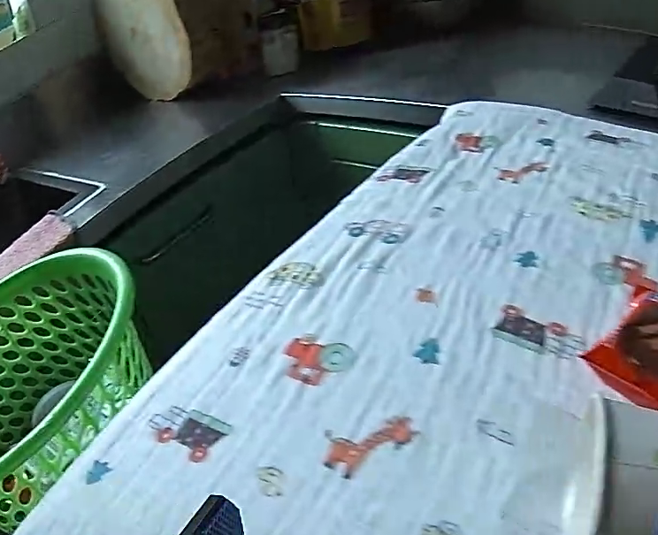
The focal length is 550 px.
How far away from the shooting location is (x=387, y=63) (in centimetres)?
82.2

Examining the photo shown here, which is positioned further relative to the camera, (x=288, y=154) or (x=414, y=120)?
(x=288, y=154)

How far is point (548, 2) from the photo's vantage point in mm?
921

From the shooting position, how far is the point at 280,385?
1.012 ft

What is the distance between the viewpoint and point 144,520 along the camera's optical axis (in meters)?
0.256

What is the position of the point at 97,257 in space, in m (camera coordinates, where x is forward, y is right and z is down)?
(0.469, -0.213, -0.015)

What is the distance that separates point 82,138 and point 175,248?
38.6 cm

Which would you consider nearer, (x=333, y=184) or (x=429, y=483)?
(x=429, y=483)

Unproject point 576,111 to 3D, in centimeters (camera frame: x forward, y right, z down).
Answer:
(56.3, 27.3, -18.8)

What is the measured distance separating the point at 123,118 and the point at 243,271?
1.314 feet

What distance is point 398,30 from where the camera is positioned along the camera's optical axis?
0.964m

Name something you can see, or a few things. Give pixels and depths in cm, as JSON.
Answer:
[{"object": "green basket", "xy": [29, 339], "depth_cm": 51.9}, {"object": "wooden chopping block", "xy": [156, 14], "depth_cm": 79.0}, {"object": "printed tablecloth", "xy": [412, 297], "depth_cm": 34.1}]

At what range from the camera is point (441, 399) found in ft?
0.895

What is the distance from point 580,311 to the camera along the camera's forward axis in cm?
29.7

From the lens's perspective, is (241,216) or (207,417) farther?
(241,216)

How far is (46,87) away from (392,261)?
3.095 ft

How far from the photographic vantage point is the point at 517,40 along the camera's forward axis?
0.833 metres

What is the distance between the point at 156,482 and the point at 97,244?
17.21 inches
